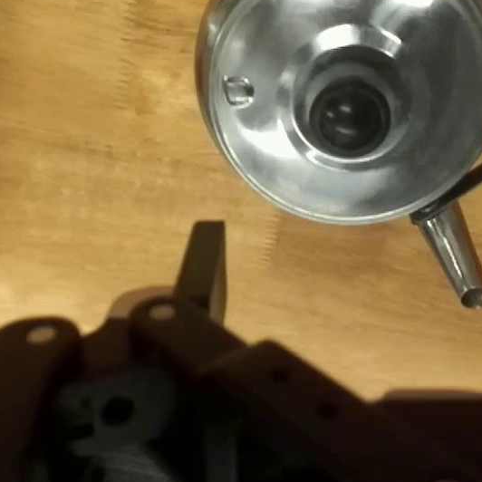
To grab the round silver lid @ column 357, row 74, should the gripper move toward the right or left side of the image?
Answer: Right
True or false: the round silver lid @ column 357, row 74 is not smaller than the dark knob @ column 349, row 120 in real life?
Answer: True
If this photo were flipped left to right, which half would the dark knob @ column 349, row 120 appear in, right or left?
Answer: Left
